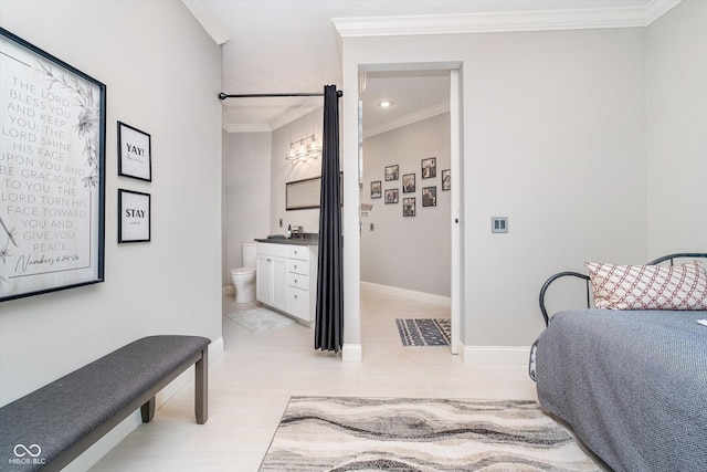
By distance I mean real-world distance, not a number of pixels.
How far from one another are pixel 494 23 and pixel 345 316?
100 inches

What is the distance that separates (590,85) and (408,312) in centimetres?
280

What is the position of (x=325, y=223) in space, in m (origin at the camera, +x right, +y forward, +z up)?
(-0.23, 2.23, 0.10)

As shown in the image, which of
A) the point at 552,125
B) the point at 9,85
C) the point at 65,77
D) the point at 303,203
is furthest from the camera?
the point at 303,203

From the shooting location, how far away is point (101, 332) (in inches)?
50.3

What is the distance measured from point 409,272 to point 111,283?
3556 mm

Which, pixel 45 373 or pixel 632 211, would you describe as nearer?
pixel 45 373

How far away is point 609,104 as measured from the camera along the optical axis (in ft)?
6.82

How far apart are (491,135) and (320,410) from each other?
2242mm

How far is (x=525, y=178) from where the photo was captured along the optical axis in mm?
2131

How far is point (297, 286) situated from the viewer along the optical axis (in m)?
2.98

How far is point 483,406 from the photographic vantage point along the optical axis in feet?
5.26

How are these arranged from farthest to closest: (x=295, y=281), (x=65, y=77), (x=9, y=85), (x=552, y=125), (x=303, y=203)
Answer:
(x=303, y=203), (x=295, y=281), (x=552, y=125), (x=65, y=77), (x=9, y=85)

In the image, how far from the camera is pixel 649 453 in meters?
0.92

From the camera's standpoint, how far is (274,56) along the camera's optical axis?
8.63 ft

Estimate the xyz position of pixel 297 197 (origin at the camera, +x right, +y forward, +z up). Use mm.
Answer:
(-814, 4031, 564)

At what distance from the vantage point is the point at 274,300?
3309mm

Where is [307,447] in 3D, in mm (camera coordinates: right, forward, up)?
(-215, 1298, -991)

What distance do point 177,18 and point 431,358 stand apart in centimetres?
303

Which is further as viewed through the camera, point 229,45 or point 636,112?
point 229,45

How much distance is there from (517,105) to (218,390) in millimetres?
2936

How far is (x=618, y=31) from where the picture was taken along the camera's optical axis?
2.07 m

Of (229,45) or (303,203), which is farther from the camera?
(303,203)
